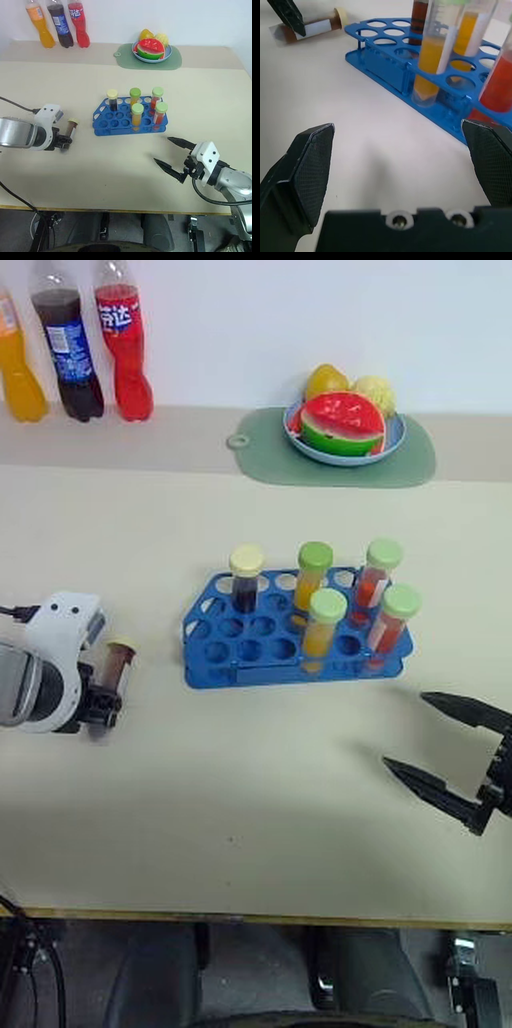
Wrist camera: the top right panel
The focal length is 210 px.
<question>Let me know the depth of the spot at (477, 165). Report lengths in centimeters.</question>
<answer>9.2 cm</answer>
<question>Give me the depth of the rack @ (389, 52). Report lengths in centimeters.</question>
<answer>22.9 cm</answer>
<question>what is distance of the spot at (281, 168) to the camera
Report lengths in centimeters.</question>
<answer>6.4 cm</answer>
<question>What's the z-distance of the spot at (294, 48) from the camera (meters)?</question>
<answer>0.304 m</answer>
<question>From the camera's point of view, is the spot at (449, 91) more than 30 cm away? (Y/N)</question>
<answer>N</answer>
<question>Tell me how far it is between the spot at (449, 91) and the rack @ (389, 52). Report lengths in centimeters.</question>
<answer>8.6 cm</answer>
